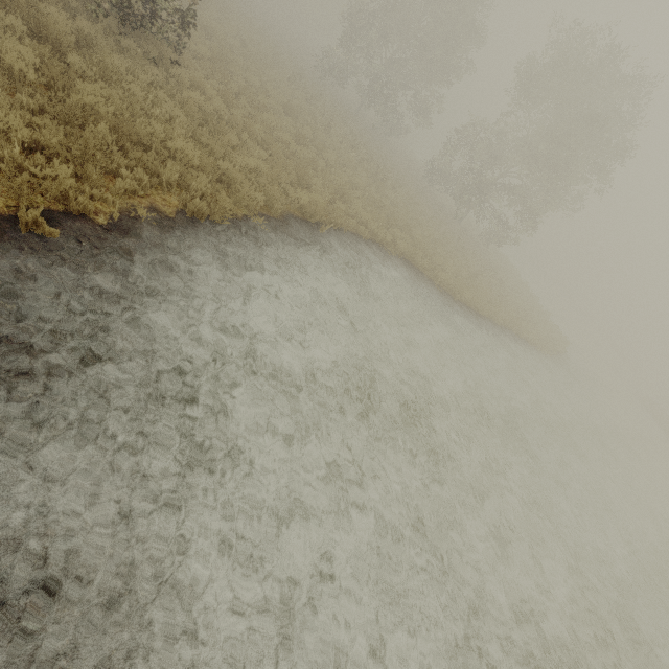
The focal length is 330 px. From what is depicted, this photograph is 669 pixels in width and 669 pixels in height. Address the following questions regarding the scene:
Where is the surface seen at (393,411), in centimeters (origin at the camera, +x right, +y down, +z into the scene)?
(133, 174, 755)

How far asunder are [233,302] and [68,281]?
8.17ft

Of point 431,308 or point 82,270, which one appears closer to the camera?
point 82,270

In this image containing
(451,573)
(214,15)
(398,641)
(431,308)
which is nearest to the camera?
(398,641)

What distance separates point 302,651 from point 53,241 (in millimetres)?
6093

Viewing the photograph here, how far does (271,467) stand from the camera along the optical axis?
4832mm

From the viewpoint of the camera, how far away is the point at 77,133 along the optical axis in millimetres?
6016

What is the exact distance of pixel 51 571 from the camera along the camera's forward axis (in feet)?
9.52

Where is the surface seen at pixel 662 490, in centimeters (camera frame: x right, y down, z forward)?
(1849, 882, 1888)

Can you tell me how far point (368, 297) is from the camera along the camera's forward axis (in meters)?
10.3

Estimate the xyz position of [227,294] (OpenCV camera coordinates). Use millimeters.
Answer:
(-2042, -767, 6375)

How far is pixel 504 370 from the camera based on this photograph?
1419 centimetres

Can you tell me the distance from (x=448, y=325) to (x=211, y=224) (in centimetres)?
953

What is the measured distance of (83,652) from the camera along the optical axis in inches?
108

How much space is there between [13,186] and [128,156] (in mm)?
2122

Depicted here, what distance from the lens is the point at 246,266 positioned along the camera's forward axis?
286 inches

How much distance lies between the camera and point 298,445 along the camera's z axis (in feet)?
17.6

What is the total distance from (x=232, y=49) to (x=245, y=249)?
54.4 feet

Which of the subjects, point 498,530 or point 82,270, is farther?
point 498,530

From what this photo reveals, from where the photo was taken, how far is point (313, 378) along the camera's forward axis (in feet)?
21.4

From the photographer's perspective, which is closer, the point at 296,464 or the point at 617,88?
the point at 296,464

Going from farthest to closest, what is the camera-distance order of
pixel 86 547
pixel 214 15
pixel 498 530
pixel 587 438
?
pixel 214 15, pixel 587 438, pixel 498 530, pixel 86 547

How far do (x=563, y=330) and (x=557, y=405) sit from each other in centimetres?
2290
